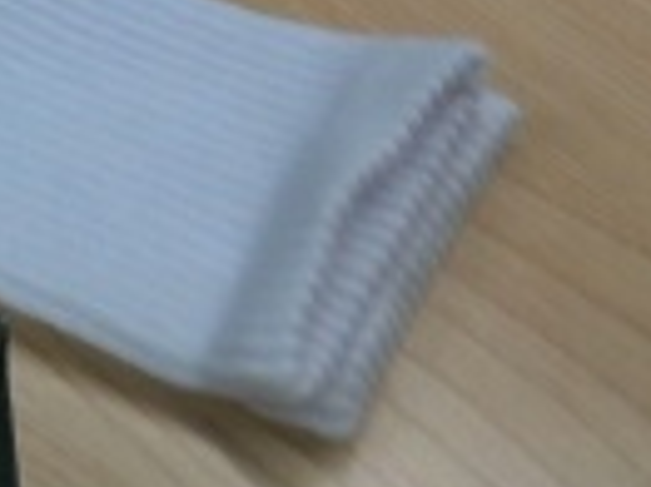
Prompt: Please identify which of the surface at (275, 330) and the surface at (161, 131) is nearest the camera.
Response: The closer one is the surface at (275, 330).

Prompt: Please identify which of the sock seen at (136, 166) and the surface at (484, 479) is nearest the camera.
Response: The closer one is the surface at (484, 479).

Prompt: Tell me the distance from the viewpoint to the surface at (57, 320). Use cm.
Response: 17.3 centimeters.

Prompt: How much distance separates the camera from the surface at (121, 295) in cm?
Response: Maybe 17.4 centimeters.

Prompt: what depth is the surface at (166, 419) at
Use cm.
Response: Around 17.1 centimeters.

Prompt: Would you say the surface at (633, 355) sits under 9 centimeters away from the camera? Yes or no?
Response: No

